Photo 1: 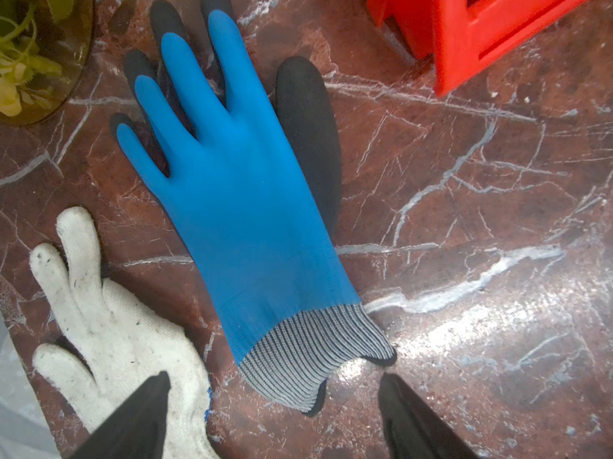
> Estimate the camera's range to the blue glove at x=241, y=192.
Approximately 14.8 centimeters
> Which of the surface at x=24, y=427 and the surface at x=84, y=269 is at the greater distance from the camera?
The surface at x=24, y=427
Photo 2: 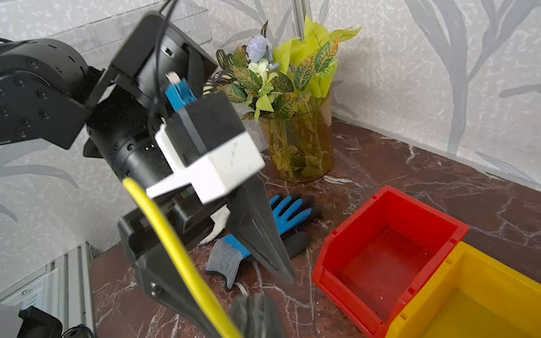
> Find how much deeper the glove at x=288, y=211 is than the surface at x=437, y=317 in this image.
Approximately 15.3 centimeters
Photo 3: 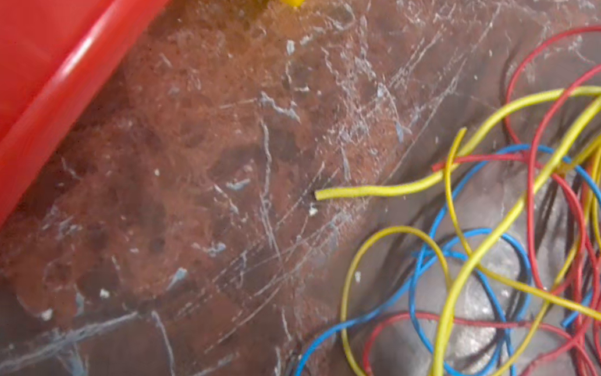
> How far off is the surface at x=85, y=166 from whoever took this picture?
Approximately 13.3 centimeters
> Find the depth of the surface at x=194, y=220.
Approximately 13.1 centimeters
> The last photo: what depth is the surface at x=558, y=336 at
Approximately 12.7 centimeters
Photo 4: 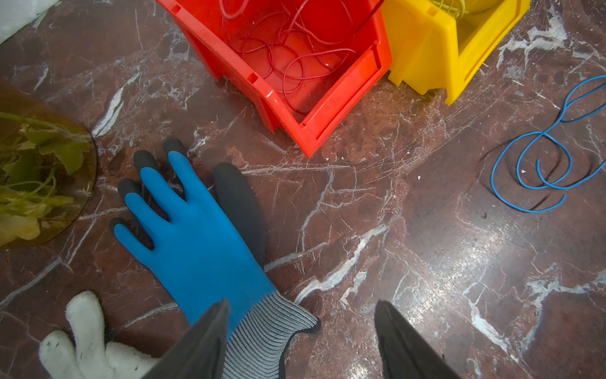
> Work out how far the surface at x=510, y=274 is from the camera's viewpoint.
Approximately 19.8 centimeters
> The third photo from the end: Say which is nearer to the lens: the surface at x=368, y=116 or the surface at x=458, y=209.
The surface at x=458, y=209
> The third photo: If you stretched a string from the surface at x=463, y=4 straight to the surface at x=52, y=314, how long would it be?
Approximately 16.9 centimeters
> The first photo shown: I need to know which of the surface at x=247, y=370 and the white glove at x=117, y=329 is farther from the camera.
The white glove at x=117, y=329
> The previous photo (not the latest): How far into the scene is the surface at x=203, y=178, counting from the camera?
Approximately 13.4 centimeters
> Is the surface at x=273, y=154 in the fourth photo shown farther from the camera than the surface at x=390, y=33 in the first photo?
Yes
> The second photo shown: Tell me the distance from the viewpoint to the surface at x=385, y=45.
Approximately 61.5 centimeters
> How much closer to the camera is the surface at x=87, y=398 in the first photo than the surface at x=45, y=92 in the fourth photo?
6.7 centimeters
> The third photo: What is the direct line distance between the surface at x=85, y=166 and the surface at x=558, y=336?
Approximately 16.9 centimeters
